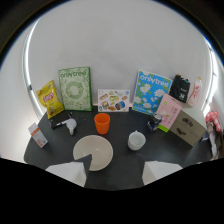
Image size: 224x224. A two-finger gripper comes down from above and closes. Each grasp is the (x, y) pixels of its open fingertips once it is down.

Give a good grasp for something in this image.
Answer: [[66, 124], [77, 128]]

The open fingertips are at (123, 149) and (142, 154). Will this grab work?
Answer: No

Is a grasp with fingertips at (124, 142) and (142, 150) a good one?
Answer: Yes

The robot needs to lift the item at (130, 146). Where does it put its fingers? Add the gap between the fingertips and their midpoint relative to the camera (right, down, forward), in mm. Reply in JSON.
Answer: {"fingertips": [[126, 138], [144, 146]], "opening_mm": 90, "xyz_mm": [106, 133, 366]}

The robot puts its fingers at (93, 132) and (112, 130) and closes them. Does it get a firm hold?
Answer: No

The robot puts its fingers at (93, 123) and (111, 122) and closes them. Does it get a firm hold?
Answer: Yes

